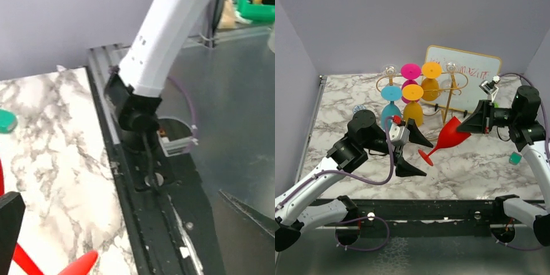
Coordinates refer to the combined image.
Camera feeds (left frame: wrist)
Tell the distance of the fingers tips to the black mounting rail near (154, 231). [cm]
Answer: From the fingertips, the distance to the black mounting rail near (154, 231) comes to 36.8 cm.
